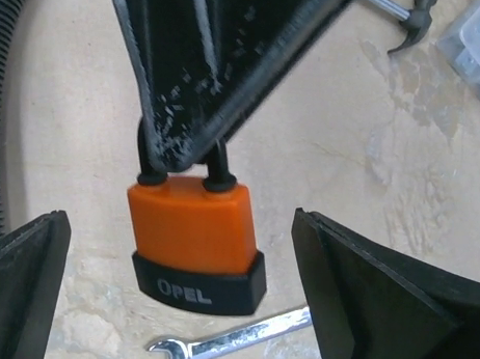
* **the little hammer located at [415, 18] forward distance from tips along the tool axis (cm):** 24.8
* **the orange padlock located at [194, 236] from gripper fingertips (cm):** 0.6
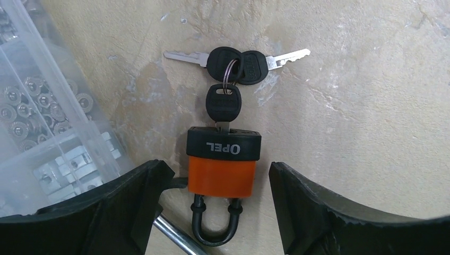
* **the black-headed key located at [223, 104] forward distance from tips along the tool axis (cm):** 2.6
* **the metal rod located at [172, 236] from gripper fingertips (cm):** 5.8
